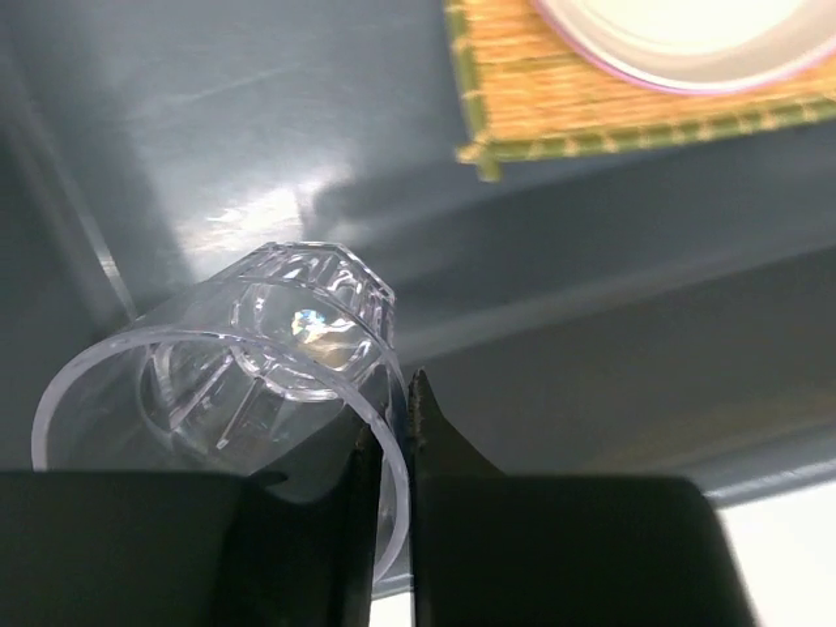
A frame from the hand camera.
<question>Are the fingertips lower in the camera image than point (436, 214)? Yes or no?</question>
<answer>Yes.</answer>
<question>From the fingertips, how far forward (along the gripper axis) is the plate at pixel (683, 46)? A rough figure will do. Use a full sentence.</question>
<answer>Measured along the approach axis, the fingertips are short of the plate by 16 centimeters.</answer>
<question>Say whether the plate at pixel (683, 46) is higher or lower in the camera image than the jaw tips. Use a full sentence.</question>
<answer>The plate at pixel (683, 46) is higher in the camera image.</answer>
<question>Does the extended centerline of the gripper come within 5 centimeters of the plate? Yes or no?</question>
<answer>no</answer>
